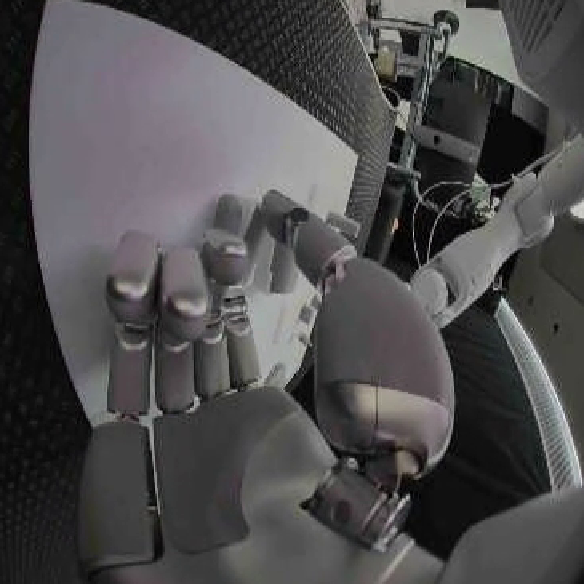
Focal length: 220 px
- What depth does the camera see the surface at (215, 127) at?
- 9.7 centimeters.
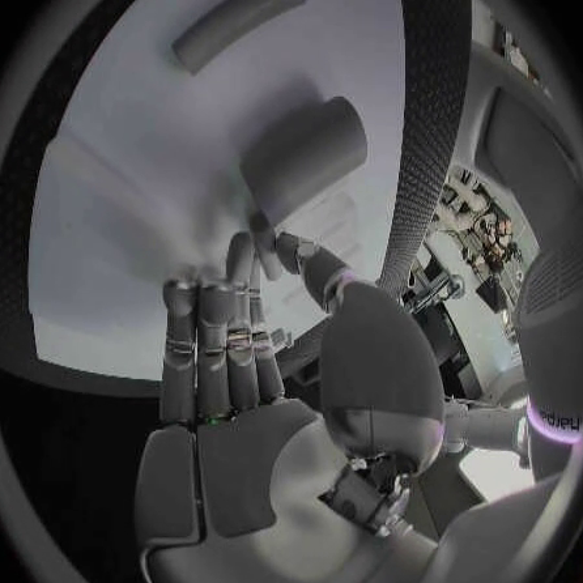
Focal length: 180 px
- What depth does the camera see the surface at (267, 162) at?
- 7.2 centimeters.
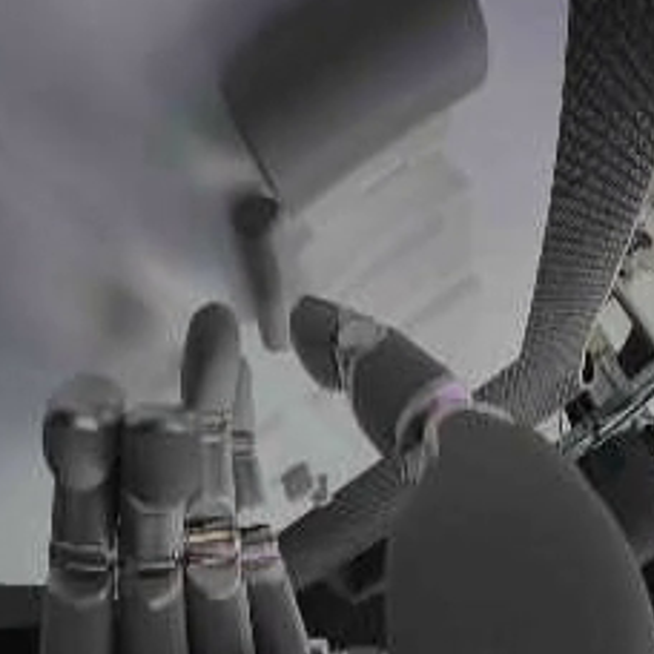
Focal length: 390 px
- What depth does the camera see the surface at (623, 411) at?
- 89.1 centimeters.
